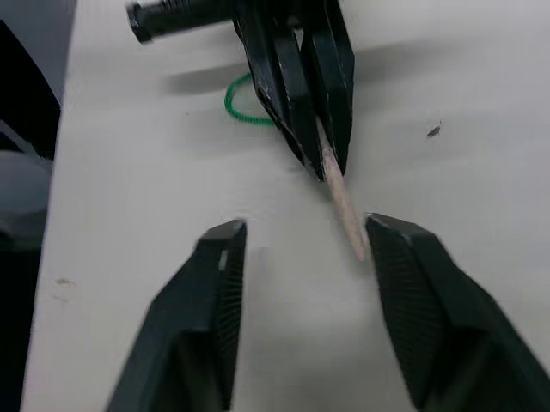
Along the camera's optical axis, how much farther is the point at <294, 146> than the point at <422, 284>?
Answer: Roughly 2.3 in.
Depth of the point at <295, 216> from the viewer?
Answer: Roughly 5.0 in.
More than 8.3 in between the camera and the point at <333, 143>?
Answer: Nope.
